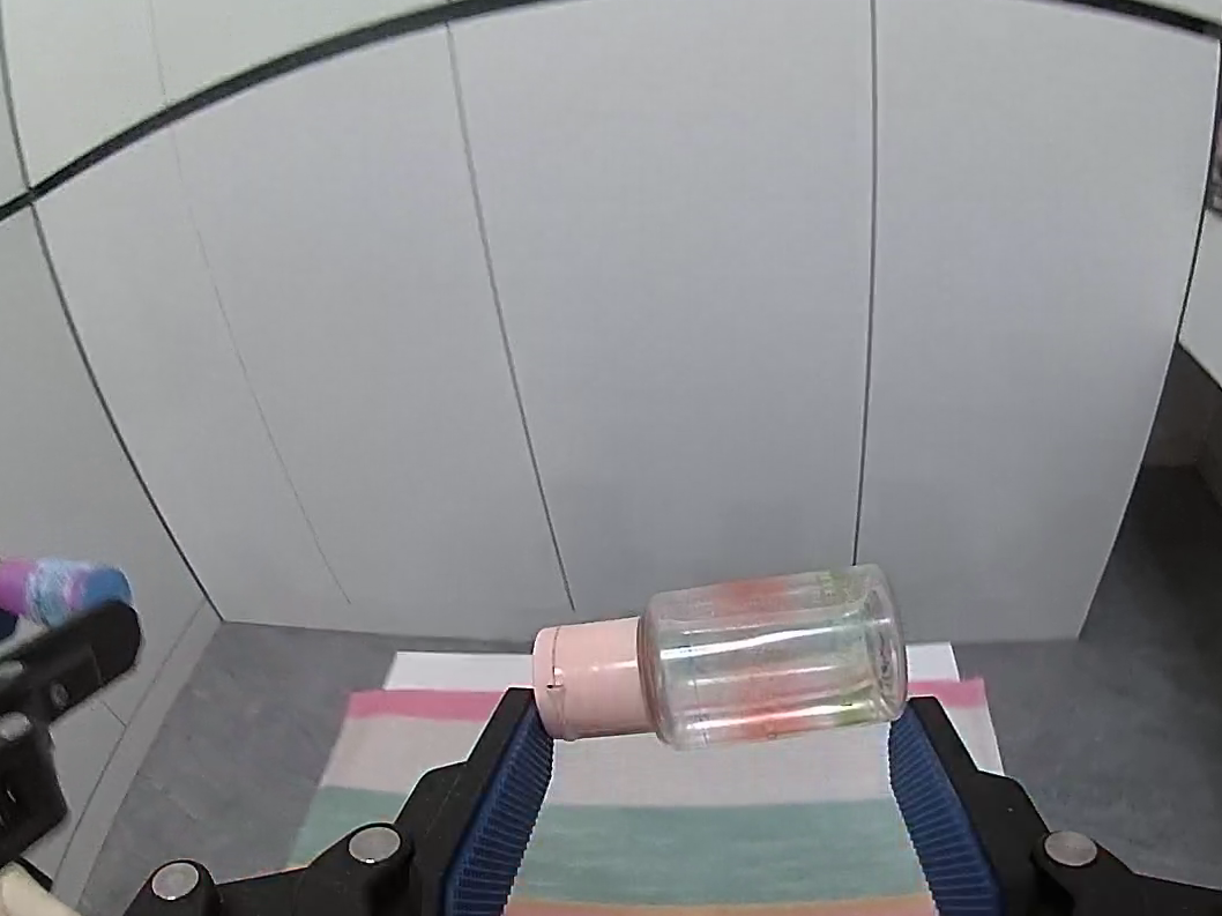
### Give your best guess for how wide the pale pink cap at (586, 669) is.
a. 0.7 in b. 0.3 in c. 1.4 in d. 0.2 in
a.

### Compute the depth of the pink-capped bottle at (766, 658) in camera coordinates.
a. 4.7 in b. 10.1 in c. 21.7 in d. 46.6 in
a.

### Estimate how far from the lens the pale pink cap at (586, 669) is.
a. 4.4 in b. 9.0 in c. 18.5 in
a.

